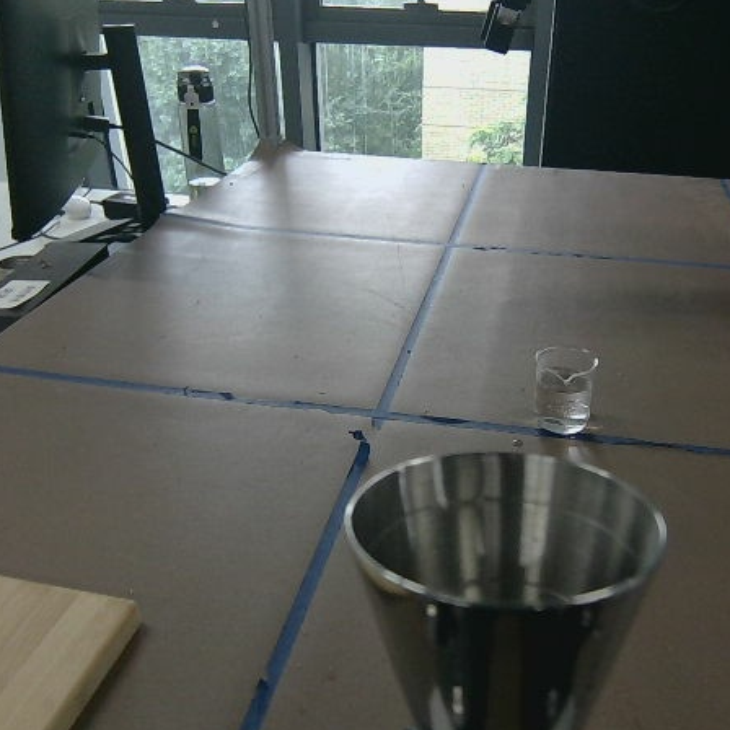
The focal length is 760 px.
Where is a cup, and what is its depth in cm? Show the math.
Position in the image: (561, 404)
Edge pixels: (535, 391), (592, 391)
Size in pixels = 592 - 535 = 57 px
Actual size ≈ 4.6 cm
Distance = focal length · actual size / size in pixels = 760 · 4.6 / 57 = 61.3 cm
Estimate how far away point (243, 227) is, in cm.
102.4
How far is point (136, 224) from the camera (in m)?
1.163
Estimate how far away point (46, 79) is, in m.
0.878
